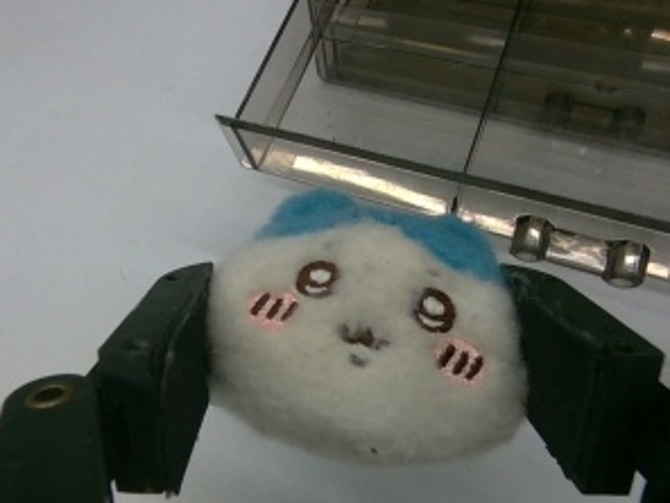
What width must the gripper clear to close on the small white plush toy at (370,370)? 4.9 cm
please estimate depth for the small white plush toy at (370,370) 7.0 cm
